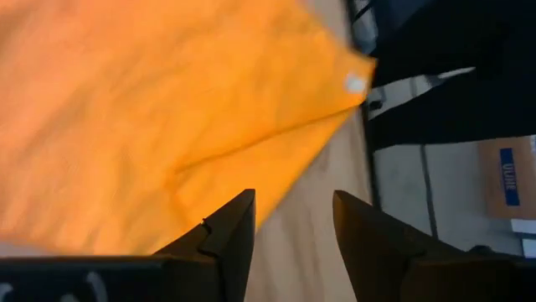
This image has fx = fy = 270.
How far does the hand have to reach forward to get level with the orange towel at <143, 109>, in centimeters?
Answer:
10.7 cm from the fingertips.
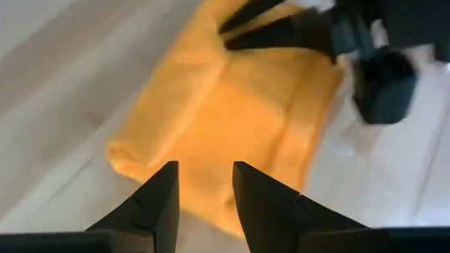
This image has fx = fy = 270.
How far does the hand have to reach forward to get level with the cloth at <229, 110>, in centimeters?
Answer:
9.4 cm from the fingertips.
